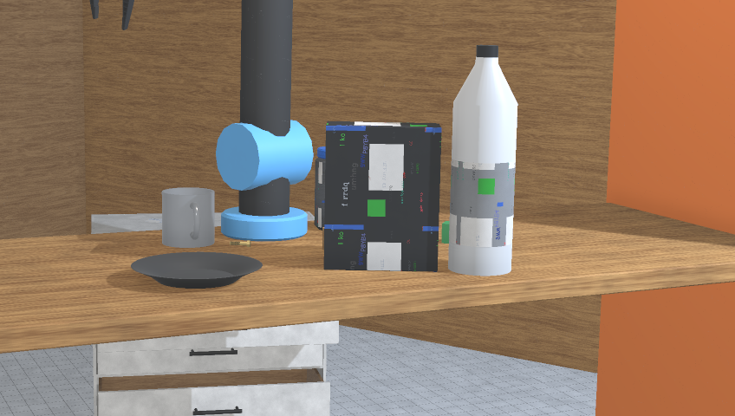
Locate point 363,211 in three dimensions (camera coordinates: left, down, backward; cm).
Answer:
(0.5, 0.4, -174.1)

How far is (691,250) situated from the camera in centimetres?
195.0

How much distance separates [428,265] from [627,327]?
74.5 centimetres

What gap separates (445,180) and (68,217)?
1854 millimetres

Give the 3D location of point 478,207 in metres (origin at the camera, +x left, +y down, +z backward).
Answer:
(-0.150, -0.001, -1.722)

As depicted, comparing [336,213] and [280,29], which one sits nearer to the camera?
[336,213]

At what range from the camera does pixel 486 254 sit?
1.732 metres

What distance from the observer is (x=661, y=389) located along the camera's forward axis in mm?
2284

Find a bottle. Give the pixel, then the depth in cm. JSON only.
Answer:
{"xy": [483, 170], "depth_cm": 171.3}

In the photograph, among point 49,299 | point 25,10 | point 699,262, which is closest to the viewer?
point 49,299

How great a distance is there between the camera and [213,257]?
5.725 ft

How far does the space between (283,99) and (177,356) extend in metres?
1.610

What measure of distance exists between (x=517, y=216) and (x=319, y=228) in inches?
15.06

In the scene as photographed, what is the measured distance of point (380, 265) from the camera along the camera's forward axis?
5.753 feet

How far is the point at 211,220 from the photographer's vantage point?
190.8 centimetres

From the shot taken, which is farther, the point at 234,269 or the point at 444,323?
the point at 444,323

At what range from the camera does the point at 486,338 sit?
4610 millimetres

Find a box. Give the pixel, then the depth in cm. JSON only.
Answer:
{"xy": [382, 196], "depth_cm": 173.8}

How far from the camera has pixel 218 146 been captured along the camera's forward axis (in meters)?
1.979
